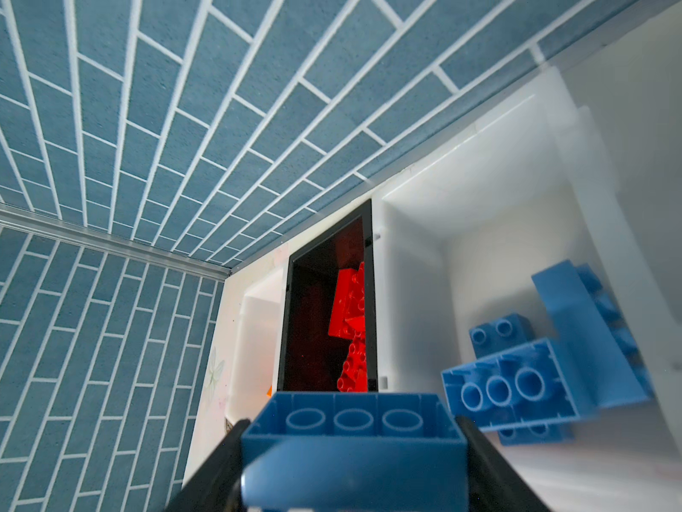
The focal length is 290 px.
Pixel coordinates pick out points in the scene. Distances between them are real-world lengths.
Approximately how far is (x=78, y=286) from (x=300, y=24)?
68.9 cm

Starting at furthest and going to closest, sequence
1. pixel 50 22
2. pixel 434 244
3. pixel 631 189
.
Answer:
pixel 50 22
pixel 434 244
pixel 631 189

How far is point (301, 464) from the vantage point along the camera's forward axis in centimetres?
6.9

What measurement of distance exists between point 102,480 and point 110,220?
19.01 inches

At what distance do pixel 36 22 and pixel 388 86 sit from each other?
1.003 ft

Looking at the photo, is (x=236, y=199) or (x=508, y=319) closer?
(x=508, y=319)

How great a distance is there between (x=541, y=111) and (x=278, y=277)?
0.265m

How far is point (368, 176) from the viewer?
0.396m

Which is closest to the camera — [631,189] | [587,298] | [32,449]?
[587,298]

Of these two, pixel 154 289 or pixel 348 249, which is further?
pixel 154 289

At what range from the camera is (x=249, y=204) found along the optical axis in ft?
1.589

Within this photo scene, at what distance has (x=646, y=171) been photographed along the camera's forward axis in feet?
0.531

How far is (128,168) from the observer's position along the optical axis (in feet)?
1.396

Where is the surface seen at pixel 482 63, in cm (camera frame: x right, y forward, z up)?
(12.6, 25.9, 15.9)

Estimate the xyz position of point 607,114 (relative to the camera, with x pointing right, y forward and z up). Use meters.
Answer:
(0.173, 0.186, 0.086)

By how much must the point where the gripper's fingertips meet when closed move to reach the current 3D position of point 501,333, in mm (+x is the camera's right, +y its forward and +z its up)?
(95, 77, 10)

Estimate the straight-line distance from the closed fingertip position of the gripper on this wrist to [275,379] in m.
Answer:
0.178

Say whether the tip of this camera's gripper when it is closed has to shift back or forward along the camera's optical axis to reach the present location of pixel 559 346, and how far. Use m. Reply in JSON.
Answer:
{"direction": "forward", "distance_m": 0.037}

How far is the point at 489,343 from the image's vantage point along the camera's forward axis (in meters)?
0.175

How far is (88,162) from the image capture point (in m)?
0.419

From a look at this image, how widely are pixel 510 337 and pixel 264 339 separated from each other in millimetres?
290

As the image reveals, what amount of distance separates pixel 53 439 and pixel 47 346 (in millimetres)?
164

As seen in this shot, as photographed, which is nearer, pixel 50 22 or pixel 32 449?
pixel 50 22

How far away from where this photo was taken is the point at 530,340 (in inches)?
6.51

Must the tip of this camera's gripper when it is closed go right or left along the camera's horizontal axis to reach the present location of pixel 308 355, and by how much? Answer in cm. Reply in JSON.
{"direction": "left", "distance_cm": 3.2}

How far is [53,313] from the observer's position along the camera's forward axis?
582mm

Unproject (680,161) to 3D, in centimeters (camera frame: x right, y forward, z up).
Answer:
(18.2, 15.2, 4.7)
